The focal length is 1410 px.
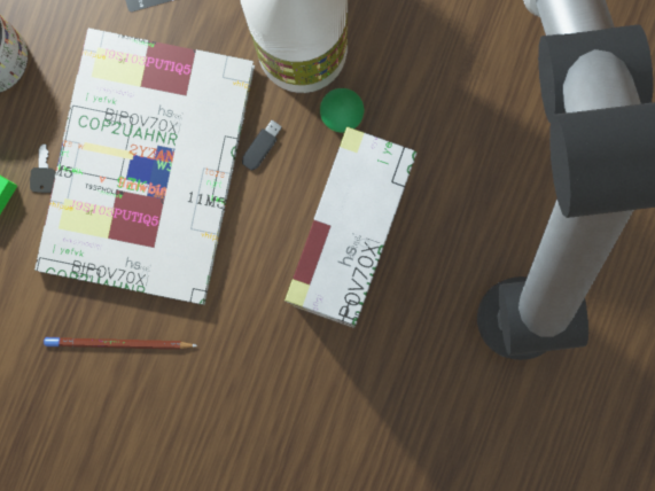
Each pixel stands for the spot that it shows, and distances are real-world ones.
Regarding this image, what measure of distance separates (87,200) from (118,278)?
0.081 meters

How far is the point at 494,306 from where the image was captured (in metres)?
1.332

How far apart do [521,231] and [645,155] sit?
0.592 metres

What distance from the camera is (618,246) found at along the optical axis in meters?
1.369

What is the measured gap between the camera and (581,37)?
933 mm

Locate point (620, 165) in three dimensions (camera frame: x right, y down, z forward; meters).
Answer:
(0.163, -0.044, 0.781)

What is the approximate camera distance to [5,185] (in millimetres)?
1343

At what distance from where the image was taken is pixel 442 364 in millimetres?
1364

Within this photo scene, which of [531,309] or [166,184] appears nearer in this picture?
[531,309]

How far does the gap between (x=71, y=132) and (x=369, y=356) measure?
0.360 metres

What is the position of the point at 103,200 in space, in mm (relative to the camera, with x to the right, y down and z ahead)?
(-215, -44, 1357)

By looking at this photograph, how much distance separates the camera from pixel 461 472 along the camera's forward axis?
1.357m

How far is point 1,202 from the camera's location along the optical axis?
136.2 cm

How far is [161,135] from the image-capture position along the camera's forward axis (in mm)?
1361

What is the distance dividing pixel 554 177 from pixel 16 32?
27.57 inches
